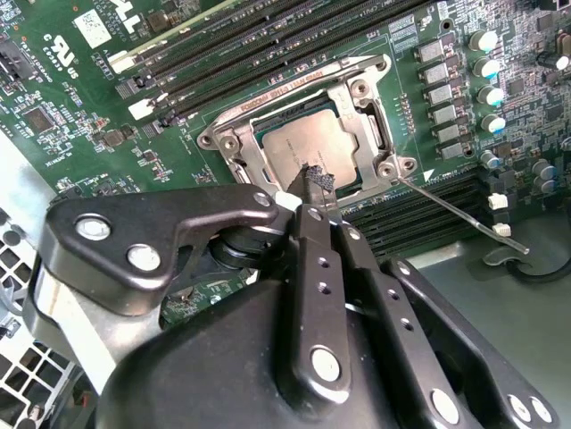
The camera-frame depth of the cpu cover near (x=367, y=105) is 17.3 centimetres.
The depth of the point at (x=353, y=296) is 10.1 centimetres.
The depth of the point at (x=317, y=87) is 16.9 centimetres.
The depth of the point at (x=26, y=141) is 18.6 centimetres.
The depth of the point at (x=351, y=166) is 18.4 centimetres.
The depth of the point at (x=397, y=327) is 8.1 centimetres.
